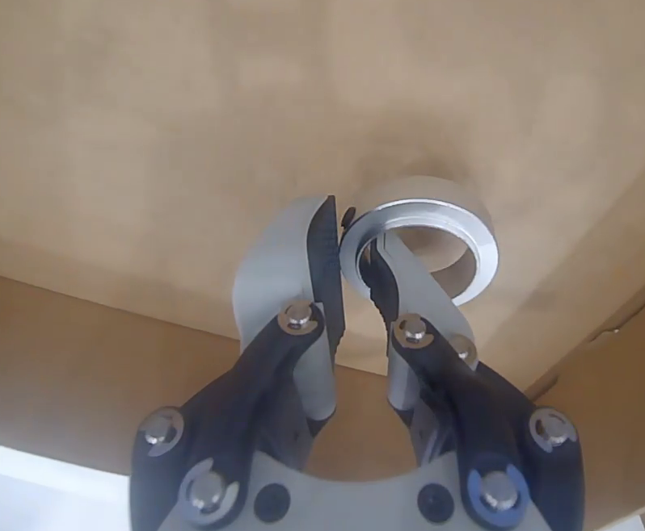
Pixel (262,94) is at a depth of 5in.
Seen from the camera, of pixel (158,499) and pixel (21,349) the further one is pixel (21,349).
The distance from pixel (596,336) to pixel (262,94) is 7in.
